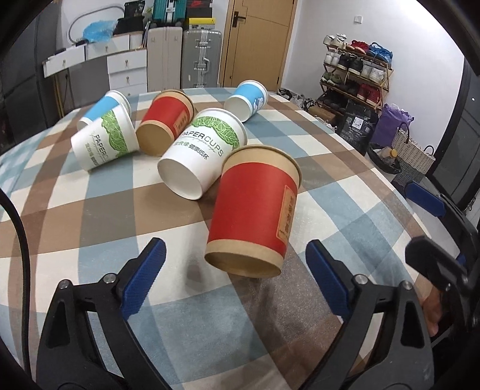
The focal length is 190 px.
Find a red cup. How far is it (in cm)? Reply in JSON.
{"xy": [252, 220], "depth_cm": 11.8}
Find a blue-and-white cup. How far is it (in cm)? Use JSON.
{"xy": [249, 98], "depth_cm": 33.7}
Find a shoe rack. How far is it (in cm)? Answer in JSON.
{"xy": [349, 73], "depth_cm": 132.6}
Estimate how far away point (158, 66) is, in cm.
121.1
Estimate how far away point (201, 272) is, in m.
0.146
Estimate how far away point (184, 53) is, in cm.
121.5
